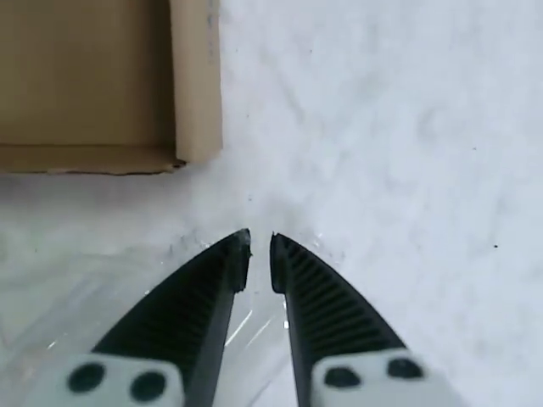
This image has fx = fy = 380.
(1) I want to know how far point (14, 296) is from the camera.
1) 1.05 m
2) 0.59 m
3) 0.18 m
4) 0.33 m
Solution: 3
(2) I'm wondering how far point (86, 124) is from point (293, 35).
1) 0.10 m
2) 0.06 m
3) 0.03 m
4) 0.04 m
Solution: 1
(3) Estimate depth: point (324, 116).
1) 0.04 m
2) 0.16 m
3) 0.08 m
4) 0.33 m
Solution: 2
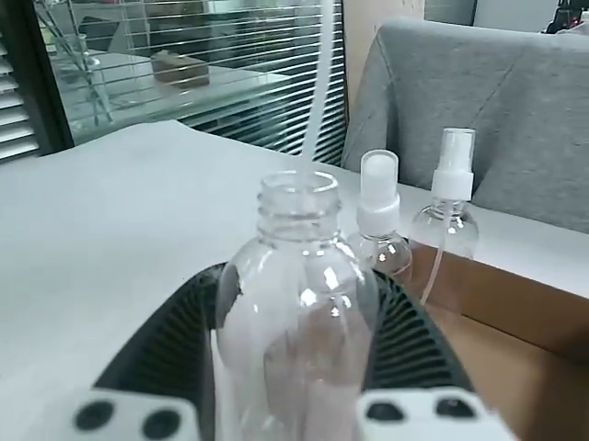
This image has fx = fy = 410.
(4) I want to know how far point (376, 77) is from the camera.
1) 0.80 m
2) 0.49 m
Solution: 2
(5) I'm wondering how far point (165, 381) is from point (147, 145).
1) 0.29 m
2) 0.96 m
3) 0.64 m
4) 0.43 m
Solution: 3
(6) Estimate depth: point (281, 265).
1) 0.05 m
2) 0.11 m
Solution: 2
